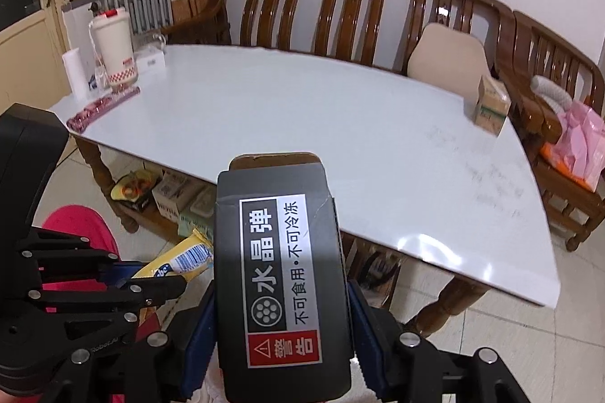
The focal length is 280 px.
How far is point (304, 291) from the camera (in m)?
0.100
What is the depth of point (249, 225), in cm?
11.0
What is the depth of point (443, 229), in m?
0.256
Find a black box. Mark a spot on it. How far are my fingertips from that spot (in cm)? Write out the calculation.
Where the fingertips would meet: at (288, 295), depth ~ 12.9 cm
Black box: at (281, 286), depth ~ 10.1 cm
Forward = object depth - fingertip depth = 10.1 - 12.9 = -2.8 cm
Right of the fingertips ~ -0.3 cm
Down from the fingertips ~ -1.2 cm
Straight-line distance = sqrt(forward**2 + right**2 + down**2) = sqrt((-2.8)**2 + (-0.3)**2 + (-1.2)**2) = 3.1 cm
